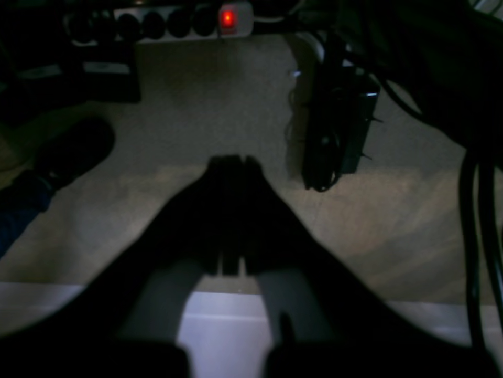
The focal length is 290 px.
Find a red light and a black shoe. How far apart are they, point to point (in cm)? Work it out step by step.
Red light: pixel (227, 19), depth ≈ 43.5 cm
Black shoe: pixel (70, 152), depth ≈ 65.5 cm
Gap across the image ≈ 40.1 cm
Depth gap = 65.5 - 43.5 = 22.0 cm
Straight-line distance = √(gap across the image² + depth gap²) = √(40.1² + 22.0²) = 45.7 cm
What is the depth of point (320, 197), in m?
0.839
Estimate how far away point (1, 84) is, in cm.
57.5
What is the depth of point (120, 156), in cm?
74.7
